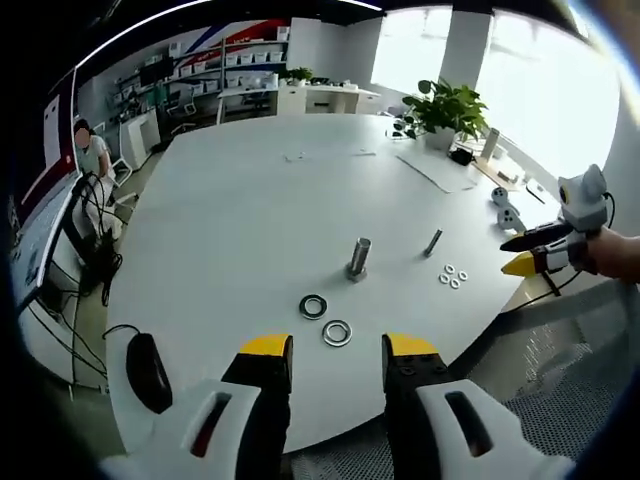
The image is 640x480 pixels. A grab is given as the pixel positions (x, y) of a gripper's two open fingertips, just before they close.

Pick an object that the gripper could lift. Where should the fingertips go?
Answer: [[349, 253], [369, 263]]

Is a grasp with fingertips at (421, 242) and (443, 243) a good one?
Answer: Yes

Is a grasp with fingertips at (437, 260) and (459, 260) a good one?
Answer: No

